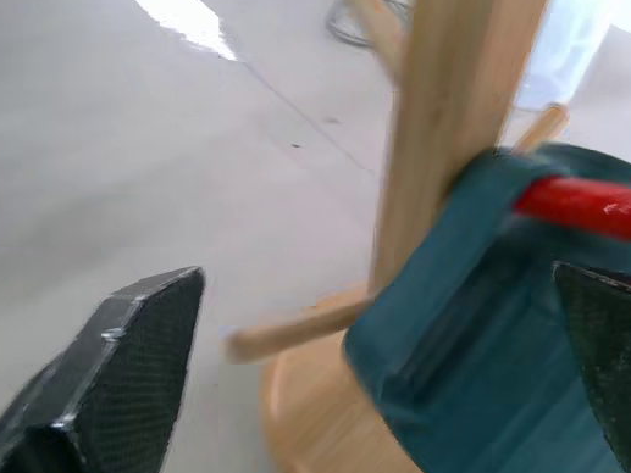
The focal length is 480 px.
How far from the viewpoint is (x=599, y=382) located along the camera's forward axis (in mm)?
83

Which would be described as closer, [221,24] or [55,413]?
[55,413]

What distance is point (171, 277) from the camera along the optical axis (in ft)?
0.30

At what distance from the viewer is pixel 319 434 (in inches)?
8.97

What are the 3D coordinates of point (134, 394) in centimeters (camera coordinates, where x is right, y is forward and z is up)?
(-2.7, 7.2, -2.3)

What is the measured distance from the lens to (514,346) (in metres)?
0.12

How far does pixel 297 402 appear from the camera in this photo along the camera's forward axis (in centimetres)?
23.4

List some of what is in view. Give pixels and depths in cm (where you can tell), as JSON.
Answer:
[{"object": "teal cloth bag", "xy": [519, 349]}, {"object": "red-tipped stick", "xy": [616, 209], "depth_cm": 9.6}]

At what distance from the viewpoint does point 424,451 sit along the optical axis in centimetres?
13.3

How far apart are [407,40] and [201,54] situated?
0.39 meters

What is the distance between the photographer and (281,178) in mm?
355

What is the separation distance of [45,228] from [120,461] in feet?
0.97

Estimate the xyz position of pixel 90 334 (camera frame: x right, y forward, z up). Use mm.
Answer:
(-32, 70, -14)

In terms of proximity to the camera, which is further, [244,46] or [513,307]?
[244,46]

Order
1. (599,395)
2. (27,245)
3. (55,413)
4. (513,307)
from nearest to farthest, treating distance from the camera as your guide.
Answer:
(55,413) → (599,395) → (513,307) → (27,245)

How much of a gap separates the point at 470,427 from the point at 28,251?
289mm

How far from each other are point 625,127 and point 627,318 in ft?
1.37

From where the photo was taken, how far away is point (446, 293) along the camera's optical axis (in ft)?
0.41
